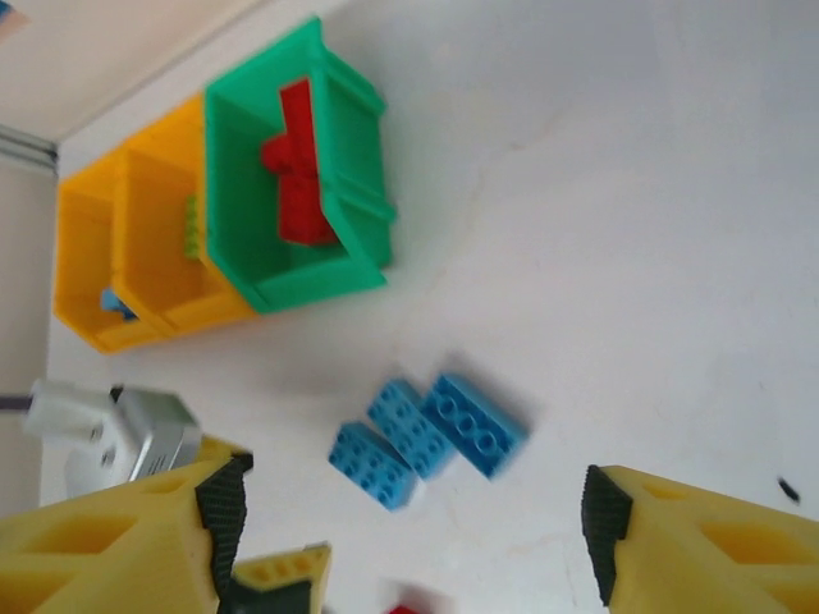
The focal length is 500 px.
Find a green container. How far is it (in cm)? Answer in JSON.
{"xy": [346, 99], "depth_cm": 34.8}
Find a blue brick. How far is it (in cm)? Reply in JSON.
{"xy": [362, 454], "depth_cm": 34.2}
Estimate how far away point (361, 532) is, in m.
0.360
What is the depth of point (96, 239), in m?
0.529
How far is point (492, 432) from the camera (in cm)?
29.5
